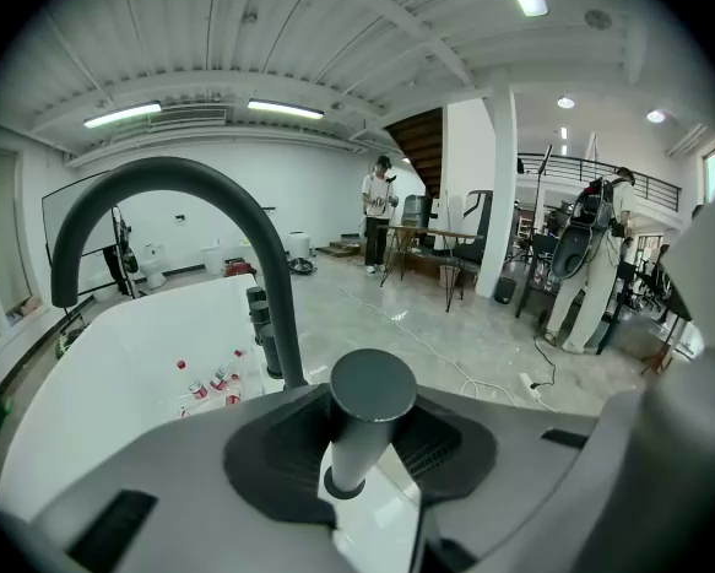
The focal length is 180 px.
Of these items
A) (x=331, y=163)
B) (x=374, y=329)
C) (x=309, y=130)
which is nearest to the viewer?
(x=374, y=329)

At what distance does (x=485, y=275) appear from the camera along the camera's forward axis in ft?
6.924

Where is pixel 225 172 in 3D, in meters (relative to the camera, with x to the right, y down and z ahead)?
(-2.622, -2.300, 2.925)

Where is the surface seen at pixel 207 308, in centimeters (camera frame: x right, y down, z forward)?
(-63.4, 8.8, 65.9)

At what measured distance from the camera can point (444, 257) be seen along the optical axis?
280.7cm

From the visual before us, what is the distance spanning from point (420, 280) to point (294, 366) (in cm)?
268.0

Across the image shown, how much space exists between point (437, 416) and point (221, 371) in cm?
95.9

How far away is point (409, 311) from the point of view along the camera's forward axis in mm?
1775

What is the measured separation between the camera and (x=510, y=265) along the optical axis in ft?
7.013

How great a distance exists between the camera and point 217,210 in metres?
3.056

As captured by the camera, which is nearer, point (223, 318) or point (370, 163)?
point (223, 318)

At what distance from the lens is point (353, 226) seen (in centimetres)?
518.9

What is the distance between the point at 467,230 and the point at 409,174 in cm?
323.0

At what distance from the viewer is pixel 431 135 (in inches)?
115.64

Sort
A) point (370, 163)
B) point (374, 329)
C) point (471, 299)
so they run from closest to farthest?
point (374, 329) → point (471, 299) → point (370, 163)

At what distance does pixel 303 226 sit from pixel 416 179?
139.98 inches

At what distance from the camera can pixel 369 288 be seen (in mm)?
2312

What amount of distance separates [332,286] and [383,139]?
13.111ft

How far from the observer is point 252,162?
10.419ft

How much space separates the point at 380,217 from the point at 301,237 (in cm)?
178.7

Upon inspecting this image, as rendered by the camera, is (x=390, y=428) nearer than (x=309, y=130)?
Yes

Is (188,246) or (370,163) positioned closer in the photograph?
(188,246)

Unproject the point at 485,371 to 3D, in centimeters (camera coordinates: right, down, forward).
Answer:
(83.8, 54.9, 100.8)
